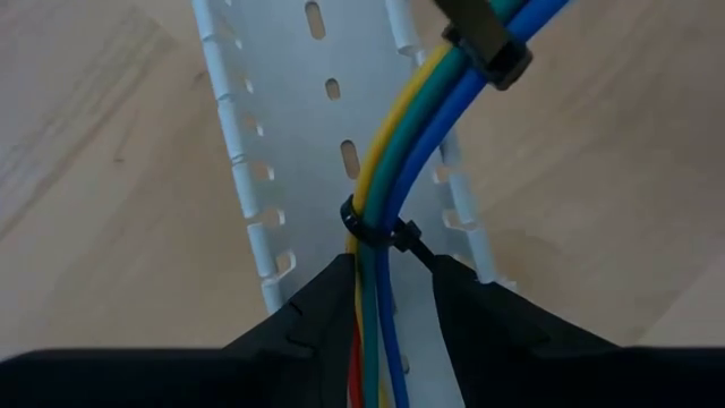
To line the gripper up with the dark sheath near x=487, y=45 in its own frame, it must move 2.4 inches up.
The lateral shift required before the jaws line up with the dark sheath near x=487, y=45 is 0.4 inches to the right.
